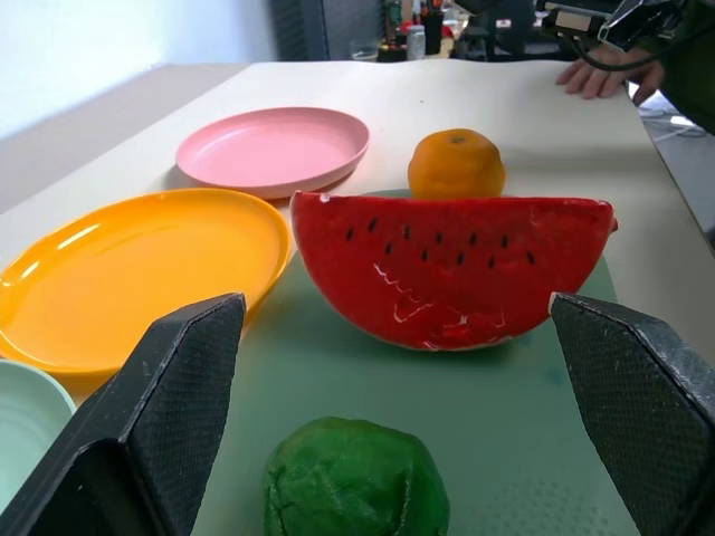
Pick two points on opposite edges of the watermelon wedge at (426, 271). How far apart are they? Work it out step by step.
Physical span ≈ 13.1 cm
Opposite edges: (307, 269), (587, 275)
Span in pixels = √((587 - 307)² + (275 - 269)²) = 280 px
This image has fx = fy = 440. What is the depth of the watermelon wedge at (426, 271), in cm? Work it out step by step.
Distance = focal length · physical span / span in pixels = 440 · 13.1 / 280 = 20.6 cm
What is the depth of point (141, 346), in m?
0.07
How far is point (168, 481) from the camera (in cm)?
6.4
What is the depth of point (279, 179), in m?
0.43
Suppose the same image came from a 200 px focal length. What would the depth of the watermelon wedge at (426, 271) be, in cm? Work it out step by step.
Distance = focal length · physical span / span in pixels = 200 · 13.1 / 280 = 9.4 cm
